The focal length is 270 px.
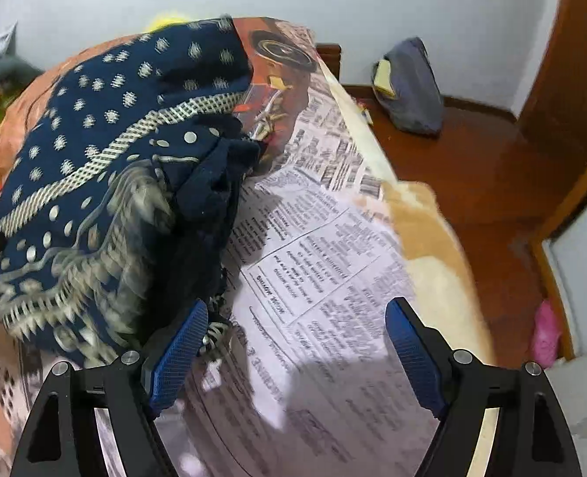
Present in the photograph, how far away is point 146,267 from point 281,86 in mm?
369

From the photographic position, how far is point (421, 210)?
0.746ft

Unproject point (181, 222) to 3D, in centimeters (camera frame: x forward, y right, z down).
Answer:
(12.4, -5.4, -0.8)

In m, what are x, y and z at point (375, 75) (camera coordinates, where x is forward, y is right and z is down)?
(1.085, 0.393, -0.778)

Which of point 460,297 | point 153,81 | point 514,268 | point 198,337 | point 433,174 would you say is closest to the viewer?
point 198,337

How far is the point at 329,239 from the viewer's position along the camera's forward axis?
7.52 inches

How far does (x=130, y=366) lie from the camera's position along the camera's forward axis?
0.211 ft

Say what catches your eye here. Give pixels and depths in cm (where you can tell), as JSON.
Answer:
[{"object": "pink slipper", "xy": [544, 332]}, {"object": "grey bag", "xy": [408, 87], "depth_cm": 101.0}, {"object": "garment", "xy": [98, 187]}, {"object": "printed sheet", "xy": [316, 275], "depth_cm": 17.0}]

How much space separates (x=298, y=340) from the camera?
0.472 feet

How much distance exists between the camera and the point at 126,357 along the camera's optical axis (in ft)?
0.223

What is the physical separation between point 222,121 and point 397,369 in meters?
0.195

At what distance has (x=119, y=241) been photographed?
4.07 inches

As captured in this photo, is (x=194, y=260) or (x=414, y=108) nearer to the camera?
(x=194, y=260)

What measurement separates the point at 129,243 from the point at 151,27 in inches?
55.23

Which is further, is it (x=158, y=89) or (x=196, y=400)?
(x=158, y=89)

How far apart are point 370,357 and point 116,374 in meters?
0.127

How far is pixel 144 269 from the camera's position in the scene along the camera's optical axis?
10.5 cm

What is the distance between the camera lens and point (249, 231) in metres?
0.190
